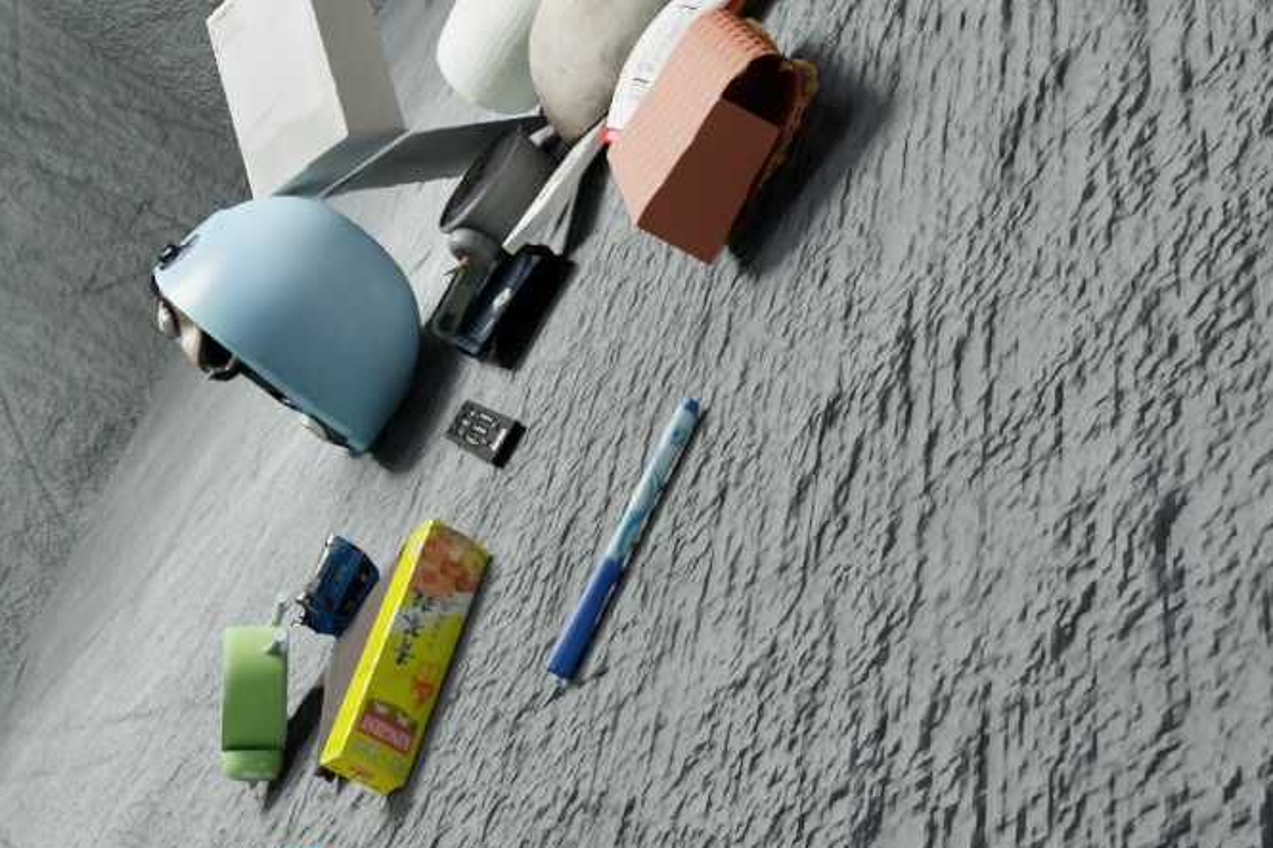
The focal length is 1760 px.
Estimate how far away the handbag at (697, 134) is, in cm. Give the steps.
Endpoints: (766, 33), (643, 231)
True size ≈ 12.4 cm
Apparent size = √((766 − 643)² + (231 − 33)²) = 233 px
Depth = focal length × true size ÷ apparent size = 1760 × 12.4 ÷ 233 = 93.7 cm
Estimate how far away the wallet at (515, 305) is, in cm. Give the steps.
Endpoints: (544, 246), (478, 359)
True size ≈ 9.0 cm
Apparent size = √((544 − 478)² + (359 − 246)²) = 131 px
Depth = focal length × true size ÷ apparent size = 1760 × 9.0 ÷ 131 = 120.9 cm
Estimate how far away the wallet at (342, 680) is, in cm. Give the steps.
Endpoints: (397, 559), (328, 779)
True size ≈ 13.5 cm
Apparent size = √((397 − 328)² + (779 − 559)²) = 231 px
Depth = focal length × true size ÷ apparent size = 1760 × 13.5 ÷ 231 = 102.9 cm
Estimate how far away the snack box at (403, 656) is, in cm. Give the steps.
Endpoints: (457, 530), (356, 783)
True size ≈ 14.7 cm
Apparent size = √((457 − 356)² + (783 − 530)²) = 272 px
Depth = focal length × true size ÷ apparent size = 1760 × 14.7 ÷ 272 = 95.1 cm
